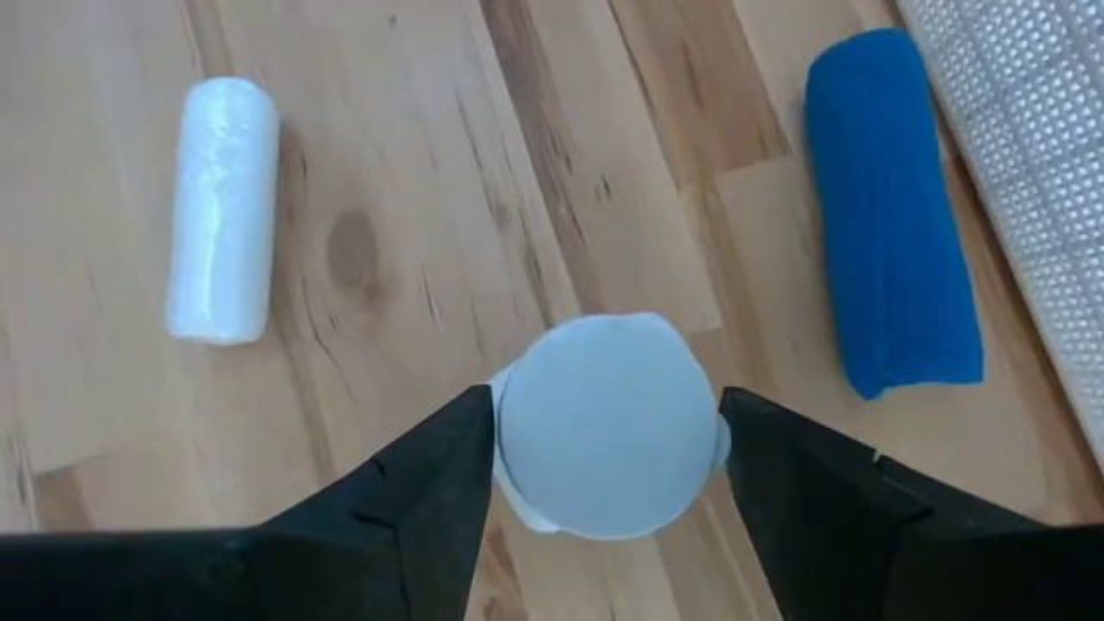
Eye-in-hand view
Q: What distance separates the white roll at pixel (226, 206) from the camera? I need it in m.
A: 0.161m
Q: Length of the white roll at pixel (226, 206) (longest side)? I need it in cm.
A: 8.1cm
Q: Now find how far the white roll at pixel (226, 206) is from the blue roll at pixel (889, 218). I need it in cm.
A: 19.5cm
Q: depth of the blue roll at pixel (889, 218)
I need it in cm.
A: 16.5cm
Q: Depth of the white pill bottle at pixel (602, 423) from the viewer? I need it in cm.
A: 9.2cm
